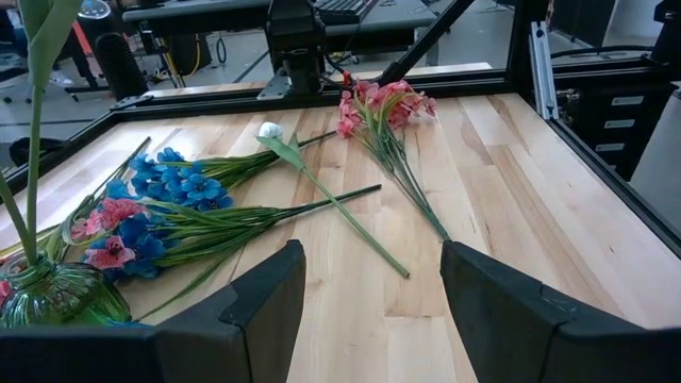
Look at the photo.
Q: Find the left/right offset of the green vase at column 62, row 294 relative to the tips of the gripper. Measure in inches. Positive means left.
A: 7.9
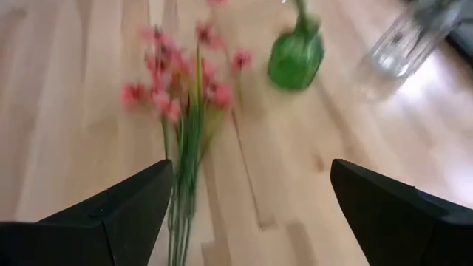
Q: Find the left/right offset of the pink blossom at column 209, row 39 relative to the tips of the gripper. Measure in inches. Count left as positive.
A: 1.9
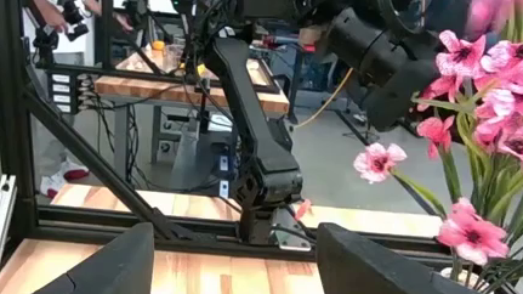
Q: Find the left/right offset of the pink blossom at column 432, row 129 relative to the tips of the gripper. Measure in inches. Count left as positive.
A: -6.0
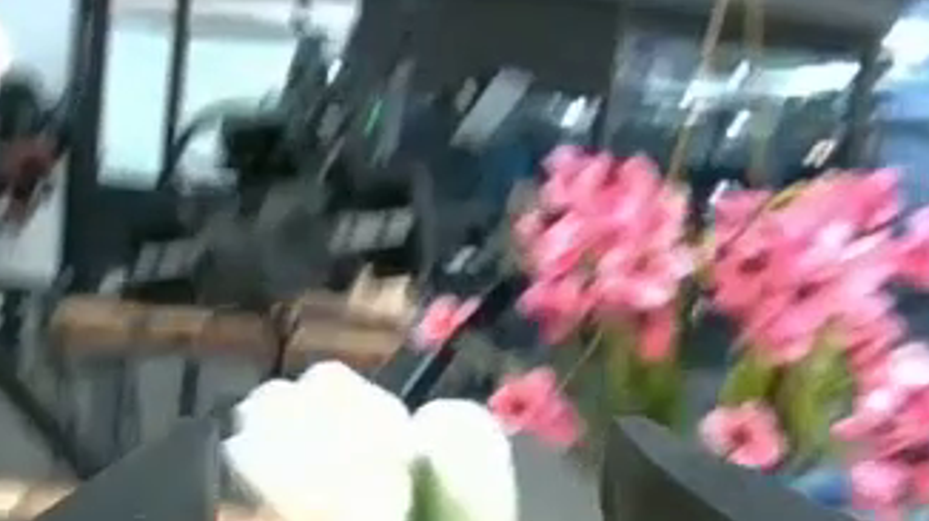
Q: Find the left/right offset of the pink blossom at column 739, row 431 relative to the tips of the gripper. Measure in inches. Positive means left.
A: -6.0
